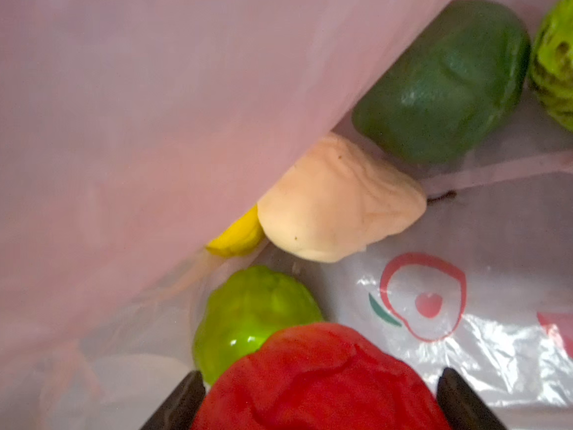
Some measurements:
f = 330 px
gripper opening for the dark green fruit at pixel (445,94): 49 mm
depth reading for the red fruit at pixel (320,423): 65 mm
nearest to cam (the yellow fruit at pixel (244,235)|the dark green fruit at pixel (445,94)): the dark green fruit
